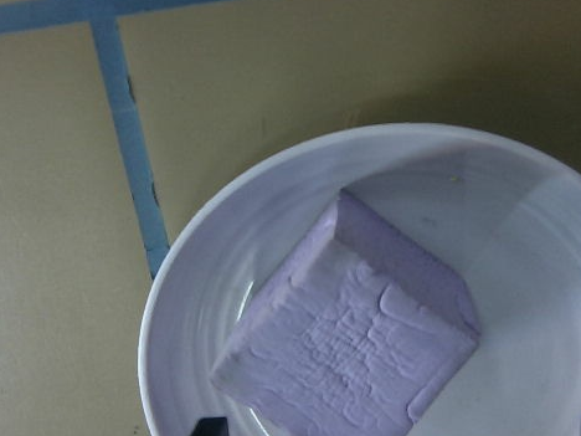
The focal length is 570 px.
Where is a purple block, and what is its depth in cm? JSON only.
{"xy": [346, 352], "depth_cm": 17.7}
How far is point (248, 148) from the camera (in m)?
0.219
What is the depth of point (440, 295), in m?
0.191
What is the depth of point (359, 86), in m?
0.210
